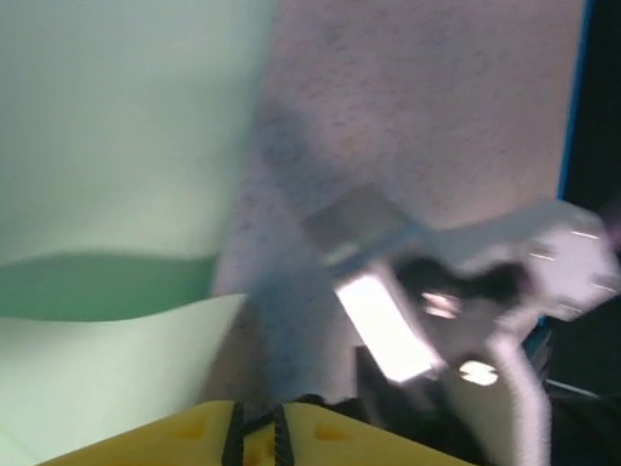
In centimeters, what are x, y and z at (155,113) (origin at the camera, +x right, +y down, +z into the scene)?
(-3.9, -3.0, 13.6)

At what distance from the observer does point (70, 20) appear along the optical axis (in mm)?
112

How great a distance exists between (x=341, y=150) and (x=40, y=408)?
0.136m

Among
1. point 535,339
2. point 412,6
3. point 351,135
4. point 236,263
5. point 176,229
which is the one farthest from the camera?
point 535,339

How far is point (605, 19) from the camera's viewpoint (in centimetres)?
54.1

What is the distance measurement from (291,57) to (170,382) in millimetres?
106

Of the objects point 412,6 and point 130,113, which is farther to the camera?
point 412,6

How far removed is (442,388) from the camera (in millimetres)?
162

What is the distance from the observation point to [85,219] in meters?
0.124

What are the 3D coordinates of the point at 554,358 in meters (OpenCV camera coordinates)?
(0.266, 0.137, 0.641)

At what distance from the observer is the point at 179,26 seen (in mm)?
137

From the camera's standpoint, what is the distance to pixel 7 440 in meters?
0.118

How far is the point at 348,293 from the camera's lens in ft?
0.430

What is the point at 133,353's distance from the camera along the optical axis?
0.144 meters

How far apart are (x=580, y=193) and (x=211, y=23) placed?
1.748ft

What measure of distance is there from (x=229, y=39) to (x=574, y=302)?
0.108 metres

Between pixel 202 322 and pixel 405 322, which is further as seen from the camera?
pixel 202 322

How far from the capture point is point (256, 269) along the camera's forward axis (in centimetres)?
18.2

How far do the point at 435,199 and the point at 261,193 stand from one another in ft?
0.483

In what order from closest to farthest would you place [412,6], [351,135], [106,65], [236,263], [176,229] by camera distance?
1. [106,65]
2. [176,229]
3. [236,263]
4. [351,135]
5. [412,6]

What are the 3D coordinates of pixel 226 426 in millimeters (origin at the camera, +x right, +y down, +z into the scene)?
(-12, 27, 78)

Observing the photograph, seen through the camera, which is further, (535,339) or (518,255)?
(535,339)

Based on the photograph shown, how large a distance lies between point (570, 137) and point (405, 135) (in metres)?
0.391
